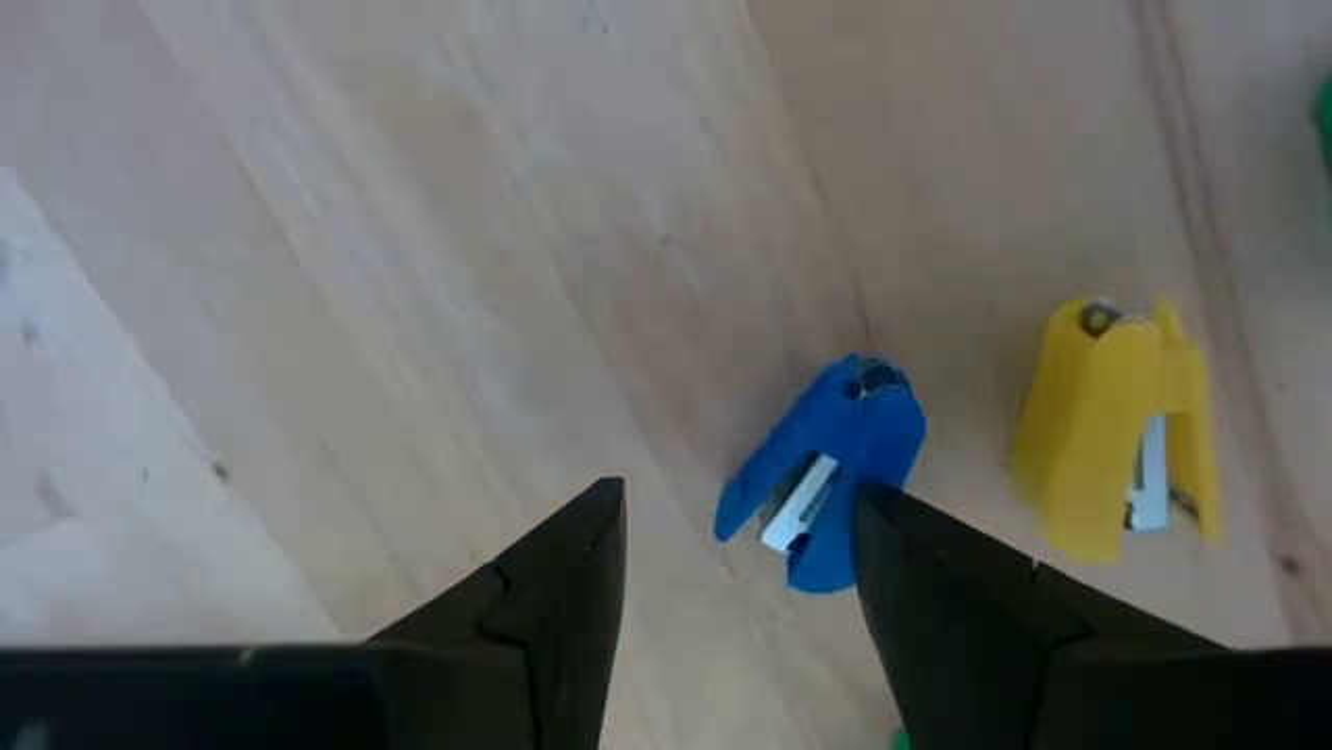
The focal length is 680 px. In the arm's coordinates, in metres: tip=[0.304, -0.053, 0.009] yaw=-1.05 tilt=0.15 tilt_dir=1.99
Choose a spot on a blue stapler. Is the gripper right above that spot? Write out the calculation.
Blue stapler: at (823, 478)
Spot straight below the gripper: (737, 471)
Gap right in the picture: about 0.014 m
Gap up in the picture: about 0.004 m
Picture right, in the arm's axes = (cos(yaw), sin(yaw)) = (cos(-1.05), sin(-1.05)) = (0.498, -0.867)
Picture up, in the arm's axes = (-sin(yaw), cos(yaw)) = (0.867, 0.498)
Move = gap right * picture right + gap up * picture up = 0.014 * (0.498, -0.867) + 0.004 * (0.867, 0.498) = (0.010, -0.010) m
Goal = tip + move = (0.304, -0.053) + (0.010, -0.010) = (0.314, -0.063) m
Length of the move = sqrt(0.010^2 + (-0.010)^2) = 0.014 m
Lined up (within 0.02 m)? 0.014 < 0.02, so yes
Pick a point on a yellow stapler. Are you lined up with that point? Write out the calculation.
Yellow stapler: at (1114, 430)
Spot straight below the gripper: (737, 471)
Gap right in the picture: about 0.054 m
Gap up in the picture: about 0.015 m
Picture right, in the arm's axes = (cos(yaw), sin(yaw)) = (cos(-1.05), sin(-1.05)) = (0.498, -0.867)
Picture up, in the arm's axes = (-sin(yaw), cos(yaw)) = (0.867, 0.498)
Move = gap right * picture right + gap up * picture up = 0.054 * (0.498, -0.867) + 0.015 * (0.867, 0.498) = (0.040, -0.039) m
Goal = tip + move = (0.304, -0.053) + (0.040, -0.039) = (0.344, -0.092) m
Length of the move = sqrt(0.040^2 + (-0.039)^2) = 0.056 m
Lined up (within 0.02 m)? 0.056 >= 0.02, so no
